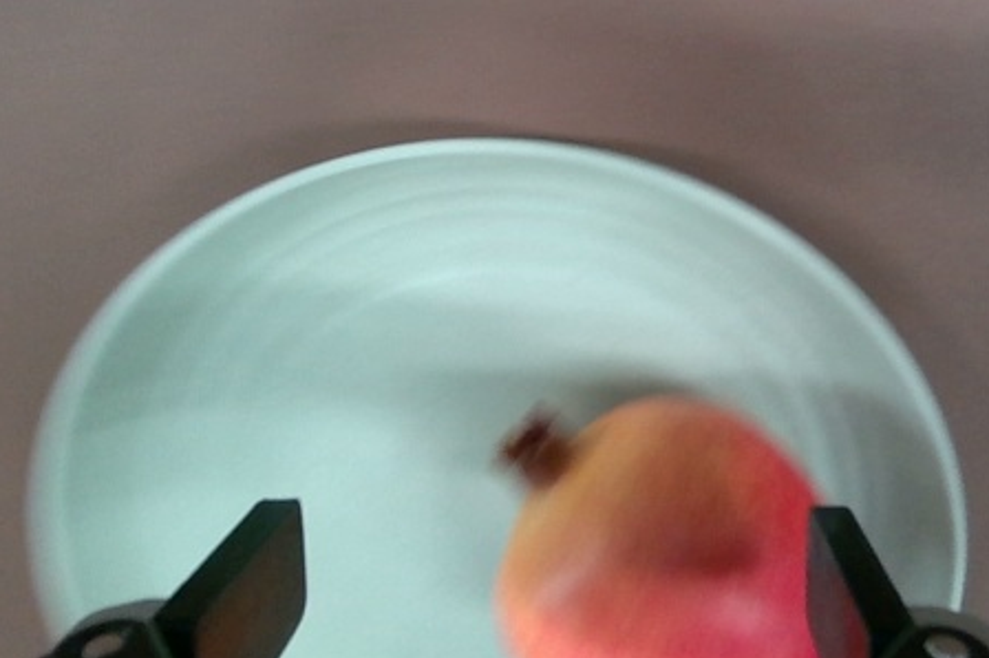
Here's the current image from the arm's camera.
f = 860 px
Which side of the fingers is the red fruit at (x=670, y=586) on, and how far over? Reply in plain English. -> In the left-right direction, the red fruit at (x=670, y=586) is displaced from the claw by 0.8 inches right.
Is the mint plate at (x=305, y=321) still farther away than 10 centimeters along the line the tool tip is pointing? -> Nope
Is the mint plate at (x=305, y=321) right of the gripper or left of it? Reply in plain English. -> Horizontally, the mint plate at (x=305, y=321) is offset from the gripper to the left.
